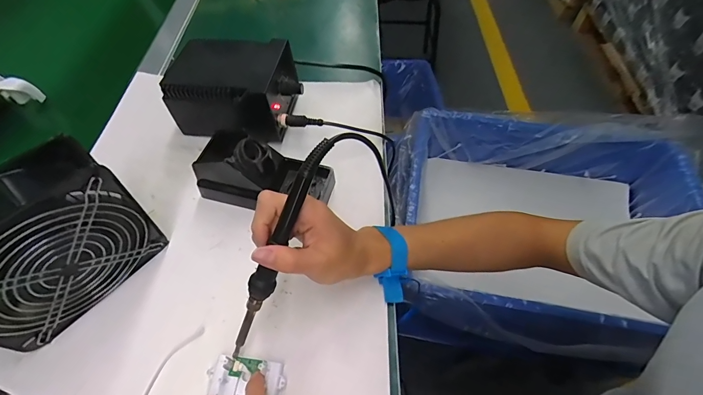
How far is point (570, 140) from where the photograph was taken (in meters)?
0.70

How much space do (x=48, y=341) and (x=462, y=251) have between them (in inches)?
16.47

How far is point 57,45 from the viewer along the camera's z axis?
124.4 centimetres

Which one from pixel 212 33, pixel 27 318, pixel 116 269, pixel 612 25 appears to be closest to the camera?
pixel 27 318

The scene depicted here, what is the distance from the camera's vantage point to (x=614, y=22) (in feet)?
4.25

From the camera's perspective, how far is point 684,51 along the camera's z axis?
1.09 metres

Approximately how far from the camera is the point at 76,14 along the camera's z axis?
4.022 ft

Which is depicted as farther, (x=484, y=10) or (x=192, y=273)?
(x=484, y=10)

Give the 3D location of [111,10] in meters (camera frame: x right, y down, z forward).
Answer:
(-0.856, -0.666, 1.264)

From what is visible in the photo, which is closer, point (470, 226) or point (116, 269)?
point (116, 269)

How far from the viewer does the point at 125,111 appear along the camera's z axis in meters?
0.50

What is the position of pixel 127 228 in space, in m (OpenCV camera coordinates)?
(-0.209, 0.029, 0.331)

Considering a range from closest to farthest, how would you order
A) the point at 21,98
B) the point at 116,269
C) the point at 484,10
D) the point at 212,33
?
the point at 116,269 < the point at 21,98 < the point at 212,33 < the point at 484,10

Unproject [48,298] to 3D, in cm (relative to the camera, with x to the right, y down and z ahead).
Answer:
(-25.9, 8.6, 30.3)

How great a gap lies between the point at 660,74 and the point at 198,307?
1.48 meters

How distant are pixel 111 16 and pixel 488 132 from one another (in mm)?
1368

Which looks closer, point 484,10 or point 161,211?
point 161,211

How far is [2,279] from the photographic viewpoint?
0.857ft

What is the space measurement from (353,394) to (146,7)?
4.973 feet

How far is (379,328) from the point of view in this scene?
0.36 m

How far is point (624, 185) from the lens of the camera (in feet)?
2.54

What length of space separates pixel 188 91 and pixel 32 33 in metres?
1.23

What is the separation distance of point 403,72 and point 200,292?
43.04 inches
